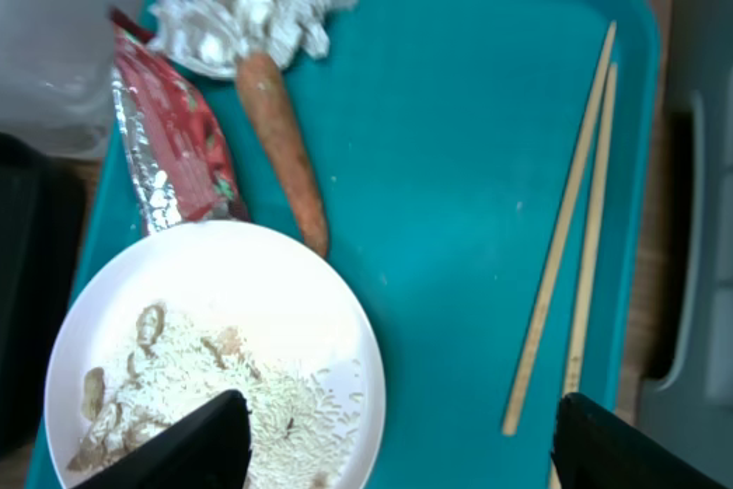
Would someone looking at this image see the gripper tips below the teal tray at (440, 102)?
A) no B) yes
B
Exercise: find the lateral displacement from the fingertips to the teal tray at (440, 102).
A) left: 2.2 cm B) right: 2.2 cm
B
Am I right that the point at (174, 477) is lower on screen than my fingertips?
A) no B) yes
B
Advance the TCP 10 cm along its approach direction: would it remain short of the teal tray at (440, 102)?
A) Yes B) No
A
